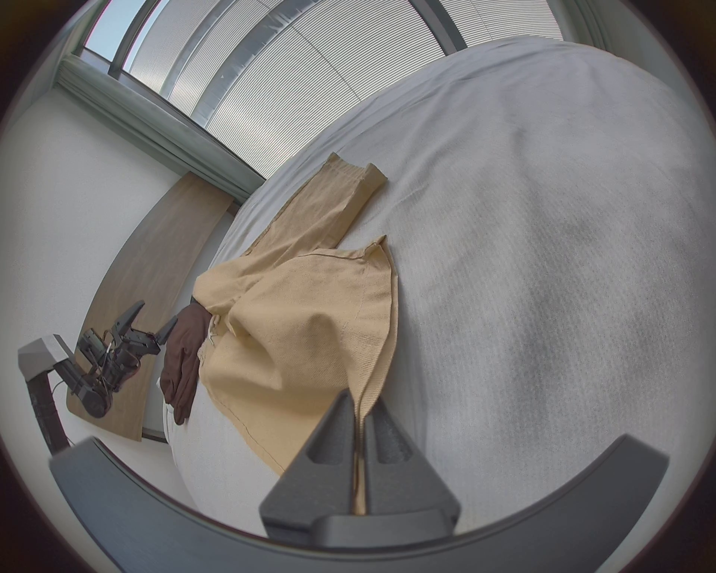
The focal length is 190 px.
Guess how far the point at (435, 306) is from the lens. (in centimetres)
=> 10.7 centimetres.
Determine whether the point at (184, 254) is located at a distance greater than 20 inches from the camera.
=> Yep.
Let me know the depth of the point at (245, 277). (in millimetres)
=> 269 millimetres.
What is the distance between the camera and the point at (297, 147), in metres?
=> 1.017 metres.
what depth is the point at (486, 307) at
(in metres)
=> 0.088 metres.
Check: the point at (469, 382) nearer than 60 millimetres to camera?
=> Nope.
